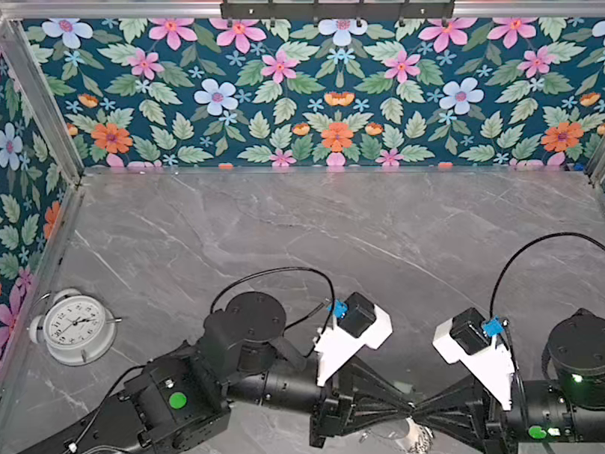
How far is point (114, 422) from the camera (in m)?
0.488
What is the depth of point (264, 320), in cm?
50.0
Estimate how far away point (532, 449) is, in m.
0.852
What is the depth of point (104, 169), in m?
1.270
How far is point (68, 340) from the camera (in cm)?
92.7
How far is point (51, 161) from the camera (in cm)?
119.8
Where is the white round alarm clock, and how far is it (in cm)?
(75, 327), 94.2 cm
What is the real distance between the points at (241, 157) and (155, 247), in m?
0.289
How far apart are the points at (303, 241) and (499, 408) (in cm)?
65.1
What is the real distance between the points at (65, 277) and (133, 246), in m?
0.138
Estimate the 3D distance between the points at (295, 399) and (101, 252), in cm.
69.2
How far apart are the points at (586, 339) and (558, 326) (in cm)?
2.8
